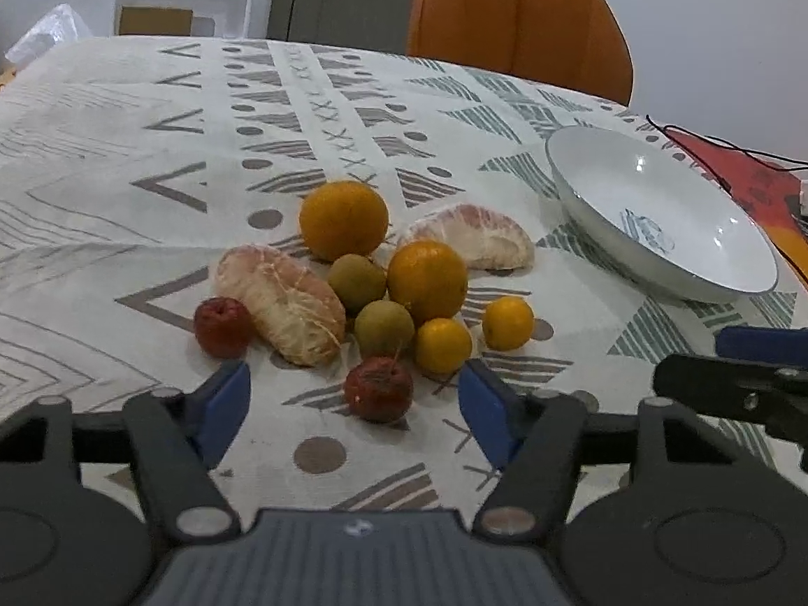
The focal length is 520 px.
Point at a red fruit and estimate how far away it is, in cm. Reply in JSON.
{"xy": [221, 323], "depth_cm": 19.4}
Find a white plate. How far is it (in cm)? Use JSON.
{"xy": [655, 216], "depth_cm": 37.5}
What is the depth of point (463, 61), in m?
0.758
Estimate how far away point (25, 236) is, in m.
0.223
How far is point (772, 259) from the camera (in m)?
0.300
